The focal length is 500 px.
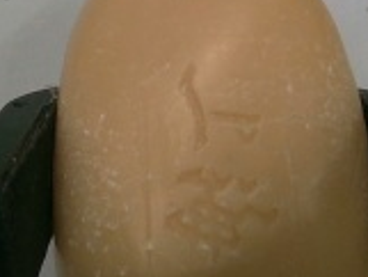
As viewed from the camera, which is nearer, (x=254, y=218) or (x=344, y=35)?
(x=254, y=218)

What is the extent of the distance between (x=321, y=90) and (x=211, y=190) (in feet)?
0.085

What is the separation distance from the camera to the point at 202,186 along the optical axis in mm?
75

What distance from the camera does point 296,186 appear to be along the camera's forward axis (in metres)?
0.077

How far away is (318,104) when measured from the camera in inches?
3.24

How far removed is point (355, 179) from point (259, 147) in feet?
0.062

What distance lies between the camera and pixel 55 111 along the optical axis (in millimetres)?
91

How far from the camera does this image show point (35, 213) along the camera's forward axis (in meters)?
0.080

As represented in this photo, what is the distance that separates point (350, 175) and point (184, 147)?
0.028 meters

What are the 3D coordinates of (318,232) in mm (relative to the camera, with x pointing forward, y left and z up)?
(77, -20, -14)

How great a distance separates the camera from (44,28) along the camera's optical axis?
13.9 cm

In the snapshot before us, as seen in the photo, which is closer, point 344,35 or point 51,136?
point 51,136

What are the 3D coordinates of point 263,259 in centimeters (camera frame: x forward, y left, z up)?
(7.4, -1.1, -1.7)

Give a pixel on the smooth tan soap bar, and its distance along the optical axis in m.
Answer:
(213, 165), 0.075 m

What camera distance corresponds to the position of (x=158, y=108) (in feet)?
0.255

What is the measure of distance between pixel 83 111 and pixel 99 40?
0.044 ft

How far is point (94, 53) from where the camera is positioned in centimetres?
8.5
